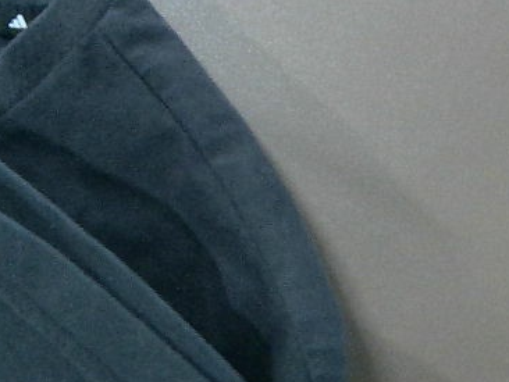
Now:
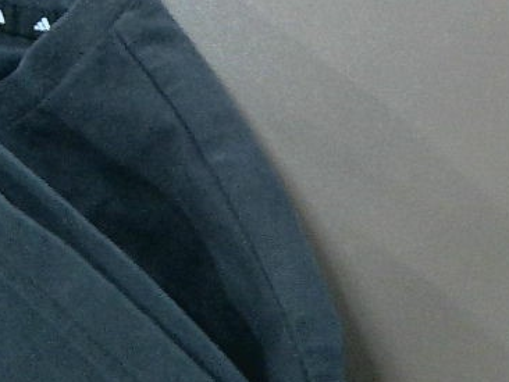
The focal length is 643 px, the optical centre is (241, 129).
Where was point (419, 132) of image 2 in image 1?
[432, 126]
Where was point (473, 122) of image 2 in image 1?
[493, 114]
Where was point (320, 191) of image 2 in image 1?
[323, 194]
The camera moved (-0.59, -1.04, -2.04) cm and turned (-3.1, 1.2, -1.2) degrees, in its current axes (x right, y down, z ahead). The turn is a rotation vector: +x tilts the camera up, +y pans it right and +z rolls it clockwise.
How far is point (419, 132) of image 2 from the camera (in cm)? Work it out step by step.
In image 1: (432, 126)
Lens distortion: small
Without the rotation = (432, 126) rotated by (3.1, -1.2, 1.2) degrees = (418, 95)
Shift in y = 95 - 132 = -37 px
Pixels from centre = 95 - 129 = -34 px
Depth = (focal length · move down - pixels from centre · move ahead) / shift = (643 · (-1.04) - (-34) · (-2.04)) / (-37) = (-668.72 - 69.36) / (-37) = -738.08 / (-37) = 19.9 cm
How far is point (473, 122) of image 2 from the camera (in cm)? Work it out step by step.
In image 1: (493, 114)
Lens distortion: small
Without the rotation = (493, 114) rotated by (3.1, -1.2, 1.2) degrees = (479, 84)
Shift in y = 84 - 122 = -38 px
Pixels from centre = 84 - 129 = -45 px
Depth = (focal length · move down - pixels from centre · move ahead) / shift = (643 · (-1.04) - (-45) · (-2.04)) / (-38) = (-668.72 - 91.8) / (-38) = -760.52 / (-38) = 20.0 cm
